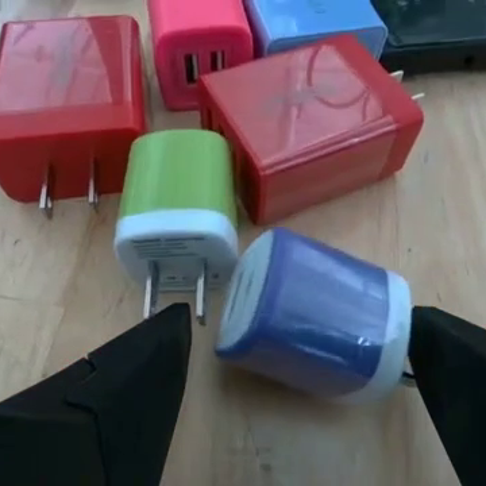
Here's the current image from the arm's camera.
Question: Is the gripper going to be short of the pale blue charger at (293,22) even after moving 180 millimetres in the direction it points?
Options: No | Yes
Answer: No

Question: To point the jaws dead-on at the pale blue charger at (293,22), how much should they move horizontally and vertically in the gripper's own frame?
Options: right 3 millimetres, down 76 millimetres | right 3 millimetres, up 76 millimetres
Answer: right 3 millimetres, up 76 millimetres

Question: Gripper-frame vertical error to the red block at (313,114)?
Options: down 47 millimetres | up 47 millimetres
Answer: up 47 millimetres

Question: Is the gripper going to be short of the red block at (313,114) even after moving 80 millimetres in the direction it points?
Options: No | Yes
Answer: No

